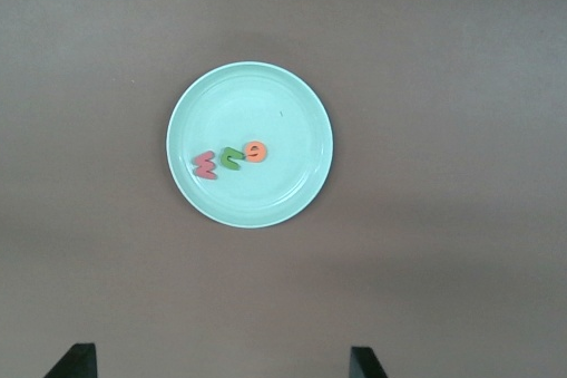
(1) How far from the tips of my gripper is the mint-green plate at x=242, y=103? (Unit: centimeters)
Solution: Close to 40.0 cm.
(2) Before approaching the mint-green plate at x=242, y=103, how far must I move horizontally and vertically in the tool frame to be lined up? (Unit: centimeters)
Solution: Shift 0.2 cm left and 13.3 cm up.
